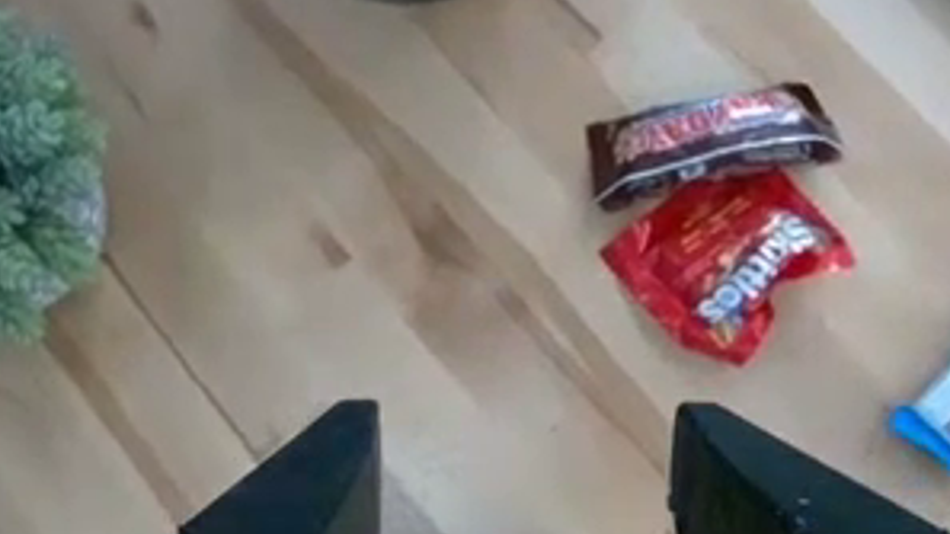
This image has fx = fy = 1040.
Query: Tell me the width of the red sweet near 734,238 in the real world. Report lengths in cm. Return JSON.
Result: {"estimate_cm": 7.7}
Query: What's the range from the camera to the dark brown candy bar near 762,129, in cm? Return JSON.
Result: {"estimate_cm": 41.2}
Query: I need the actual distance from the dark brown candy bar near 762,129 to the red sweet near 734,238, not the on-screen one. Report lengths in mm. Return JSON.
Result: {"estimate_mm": 45}
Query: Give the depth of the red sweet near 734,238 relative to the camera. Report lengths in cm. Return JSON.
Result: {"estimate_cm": 42.1}
